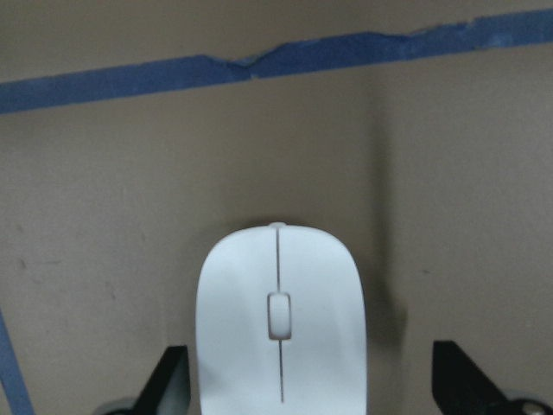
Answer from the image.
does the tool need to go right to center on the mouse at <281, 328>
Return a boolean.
False
